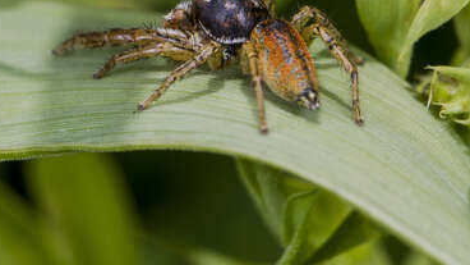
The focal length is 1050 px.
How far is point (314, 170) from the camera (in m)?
0.036
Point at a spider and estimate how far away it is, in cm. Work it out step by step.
Location: (233, 36)
Endpoints: (54, 49), (360, 59)
Apparent size = √((360 − 54)² + (59 − 49)²) = 306 px
Physical size ≈ 1.4 cm
Distance = focal length × physical size / apparent size = 1050 × 1.4 / 306 = 4.8 cm
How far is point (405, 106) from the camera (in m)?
0.041
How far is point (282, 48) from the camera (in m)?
0.046
